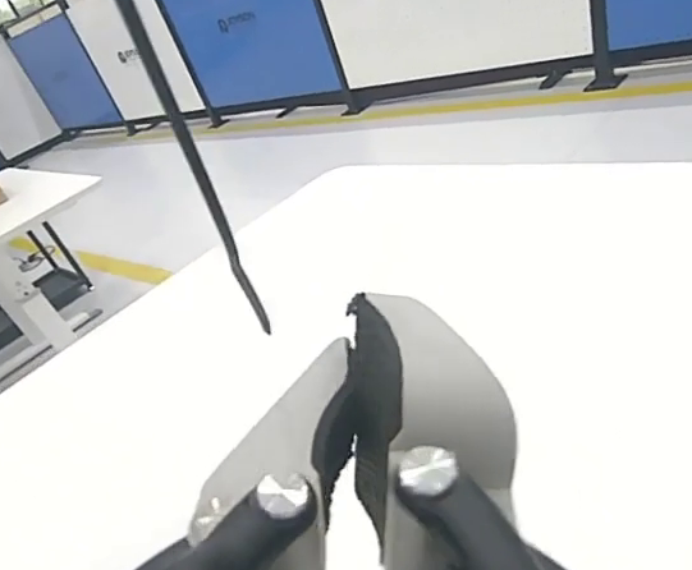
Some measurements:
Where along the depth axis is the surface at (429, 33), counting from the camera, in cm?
Approx. 272.9cm.

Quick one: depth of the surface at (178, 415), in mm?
Approx. 388mm.

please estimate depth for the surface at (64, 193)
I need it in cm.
Approx. 141.4cm.

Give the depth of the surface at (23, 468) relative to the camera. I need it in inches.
Approx. 15.6in.

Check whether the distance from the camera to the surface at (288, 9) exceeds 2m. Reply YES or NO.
YES.

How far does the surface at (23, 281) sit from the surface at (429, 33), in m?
Approx. 2.085m.

